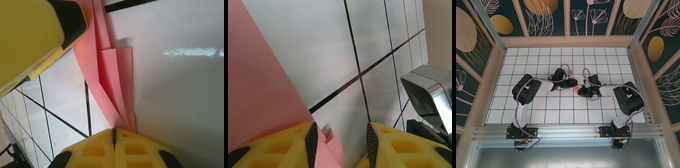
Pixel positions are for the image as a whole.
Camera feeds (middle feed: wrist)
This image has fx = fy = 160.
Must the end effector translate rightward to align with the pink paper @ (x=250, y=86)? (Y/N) N.
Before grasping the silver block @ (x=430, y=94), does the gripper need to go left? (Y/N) N.
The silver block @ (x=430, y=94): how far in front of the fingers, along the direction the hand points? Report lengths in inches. Around 0.6 in to go.
